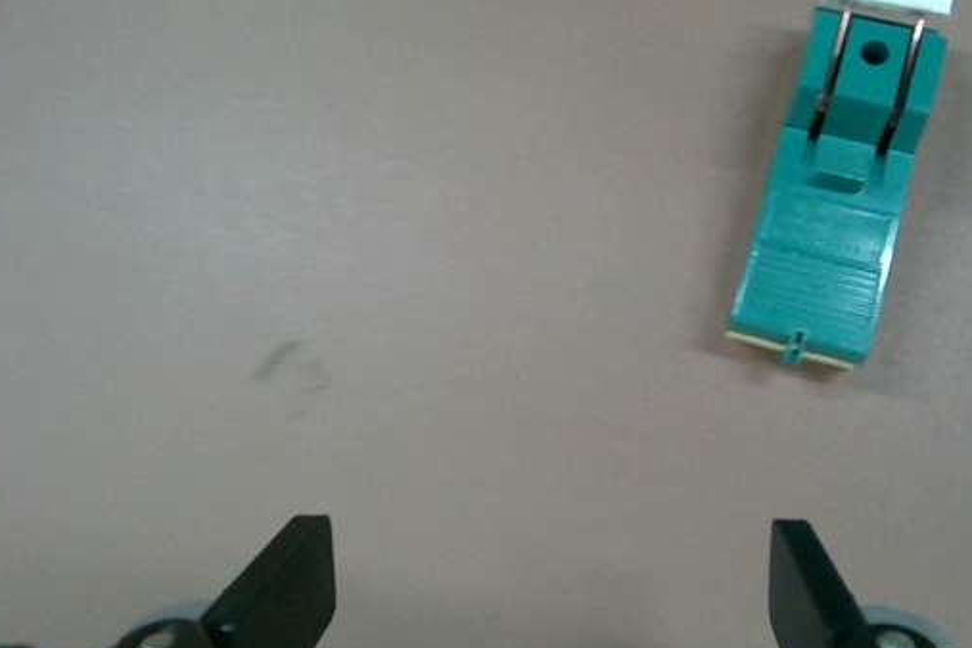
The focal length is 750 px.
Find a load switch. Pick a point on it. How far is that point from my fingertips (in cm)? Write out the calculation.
Where the fingertips would meet: pixel (551, 561), depth ≈ 16.4 cm
Load switch: pixel (842, 223), depth ≈ 23.5 cm
Forward = object depth - fingertip depth = 23.5 - 16.4 = 7.1 cm
Right of the fingertips ≈ 8.7 cm
Down from the fingertips ≈ -8.0 cm
Total distance = √(forward² + right² + down²) = √(7.1² + 8.7² + (-8.0)²) = 13.8 cm
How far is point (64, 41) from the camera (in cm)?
32.3
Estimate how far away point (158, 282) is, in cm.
28.8
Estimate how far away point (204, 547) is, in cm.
26.0
